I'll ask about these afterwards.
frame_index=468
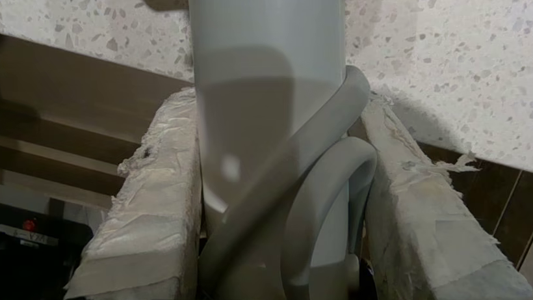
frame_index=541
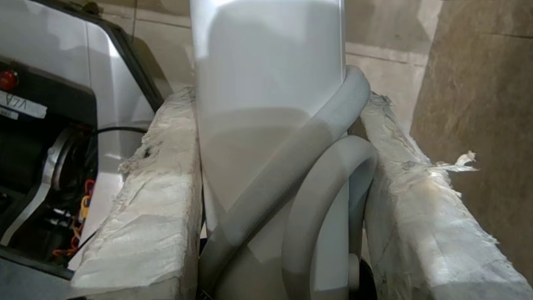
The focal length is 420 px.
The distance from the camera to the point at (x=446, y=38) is 72.4 cm.
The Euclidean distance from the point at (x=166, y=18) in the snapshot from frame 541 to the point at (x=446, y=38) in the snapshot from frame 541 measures 49.4 cm.
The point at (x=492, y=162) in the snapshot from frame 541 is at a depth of 56.0 cm.
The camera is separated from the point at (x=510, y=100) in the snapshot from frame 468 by 17.9 cm.
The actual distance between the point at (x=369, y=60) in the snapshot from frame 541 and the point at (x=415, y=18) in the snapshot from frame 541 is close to 10.8 cm.
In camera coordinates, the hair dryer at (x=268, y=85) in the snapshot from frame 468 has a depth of 9.6 cm.
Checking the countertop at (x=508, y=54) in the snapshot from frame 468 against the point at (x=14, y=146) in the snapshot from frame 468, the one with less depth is the countertop at (x=508, y=54) in the snapshot from frame 468.
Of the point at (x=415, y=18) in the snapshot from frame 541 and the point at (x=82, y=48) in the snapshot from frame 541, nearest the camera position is the point at (x=82, y=48) in the snapshot from frame 541.
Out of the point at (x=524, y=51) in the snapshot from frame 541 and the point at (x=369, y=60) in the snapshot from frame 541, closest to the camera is the point at (x=524, y=51) in the snapshot from frame 541.
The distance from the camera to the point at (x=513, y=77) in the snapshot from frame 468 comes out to 17.6 cm.
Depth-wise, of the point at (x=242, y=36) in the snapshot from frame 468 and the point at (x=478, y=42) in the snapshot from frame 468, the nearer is the point at (x=242, y=36) in the snapshot from frame 468.
